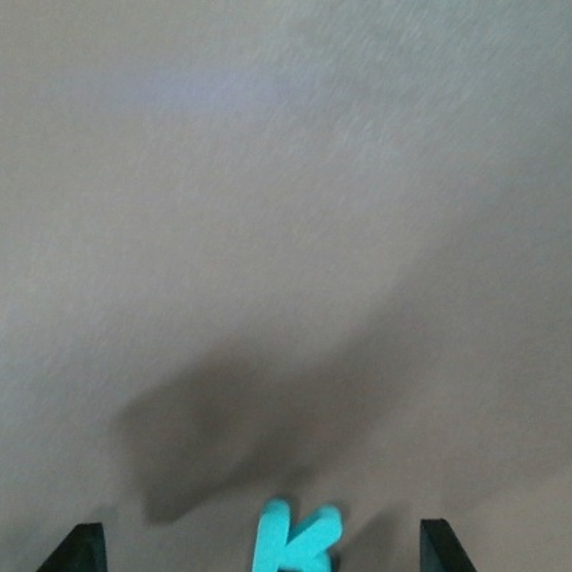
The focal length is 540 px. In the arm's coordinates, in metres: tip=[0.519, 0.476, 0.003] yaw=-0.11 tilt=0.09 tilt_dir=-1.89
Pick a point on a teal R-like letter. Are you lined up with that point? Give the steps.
Teal R-like letter: at (293, 557)
Spot straight below the gripper: (263, 528)
Gap right in the image ≈ 0.009 m
Gap up in the image ≈ -0.009 m
Image right, in the arm's axes = (cos(yaw), sin(yaw)) = (cos(-0.11), sin(-0.11)) = (0.994, -0.110)
Image up, in the arm's axes = (-sin(yaw), cos(yaw)) = (0.110, 0.994)
Move = gap right × image right + gap up × image up = 0.009 × (0.994, -0.110) + (-0.009) × (0.110, 0.994) = (0.008, -0.010) m
Target = tip + move = (0.519, 0.476) + (0.008, -0.010) = (0.527, 0.466) m
Length of the move = √(0.008² + (-0.010)²) = 0.013 m
Lined up (within 0.02 m)? 0.013 < 0.02, so yes
